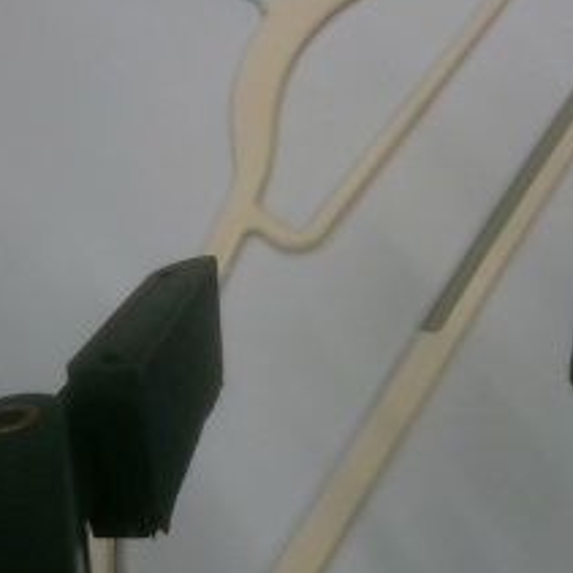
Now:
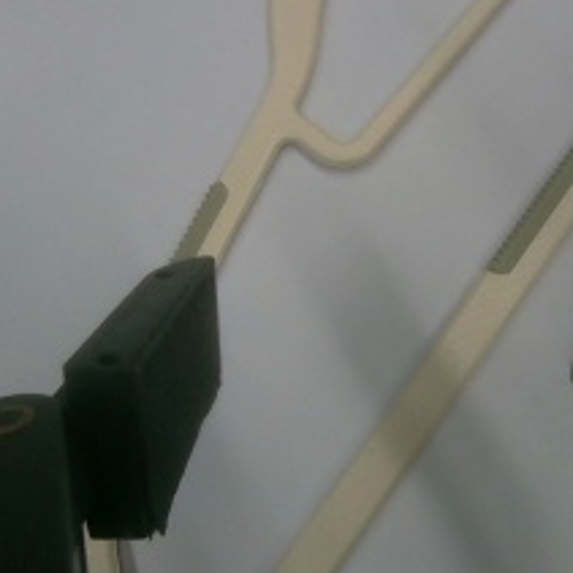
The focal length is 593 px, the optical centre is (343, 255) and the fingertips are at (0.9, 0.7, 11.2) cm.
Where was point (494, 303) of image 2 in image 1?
[428, 357]
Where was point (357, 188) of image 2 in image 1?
[311, 267]
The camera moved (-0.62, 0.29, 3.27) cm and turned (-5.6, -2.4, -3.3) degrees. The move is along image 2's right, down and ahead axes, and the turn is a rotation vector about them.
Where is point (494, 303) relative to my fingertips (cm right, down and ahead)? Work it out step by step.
Match in image 1: (428, 357)
Lens distortion: small
With the camera's turn undone = (428, 357) rotated by (5.6, 2.4, 3.3) degrees = (448, 304)
Shift in x = 448 − 494 = -46 px
Pixels from centre = 448 − 343 = 105 px
Depth = (focal length × move right − pixels from centre × move ahead) ÷ shift = (593 × (-0.62) − 105 × 3.27) ÷ (-46) = (-367.66 − 343.35) ÷ (-46) = -711.01 ÷ (-46) = 15.5 cm
Right of the camera = (x − centre x) × depth ÷ focal length = (494 − 343) × 15.5 ÷ 593 = 3.9 cm
Down from the camera = (y − centre y) × depth ÷ focal length = (303 − 255) × 15.5 ÷ 593 = 1.3 cm
From the fingertips = (right, down, depth) − fingertips = (3.9, 1.3, 15.5) − (0.9, 0.7, 11.2) = (3.0, 0.6, 4.3) cm
Is that point where the fingertips would close? no
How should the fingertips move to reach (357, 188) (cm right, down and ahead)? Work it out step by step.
Match in image 1: (311, 267)
Lens distortion: small
With the camera's turn undone = (311, 267) rotated by (5.6, 2.4, 3.3) degrees = (337, 208)
Shift in x = 337 − 357 = -20 px
Pixels from centre = 337 − 343 = -6 px
Depth = (focal length × move right − pixels from centre × move ahead) ÷ shift = (593 × (-0.62) − (-6) × 3.27) ÷ (-20) = (-367.66 − (-19.62)) ÷ (-20) = -348.04 ÷ (-20) = 17.4 cm
Right of the camera = (x − centre x) × depth ÷ focal length = (357 − 343) × 17.4 ÷ 593 = 0.4 cm
Down from the camera = (y − centre y) × depth ÷ focal length = (188 − 255) × 17.4 ÷ 593 = -2.0 cm
From the fingertips = (right, down, depth) − fingertips = (0.4, -2.0, 17.4) − (0.9, 0.7, 11.2) = (-0.5, -2.7, 6.2) cm
Is that point where the fingertips would close? no
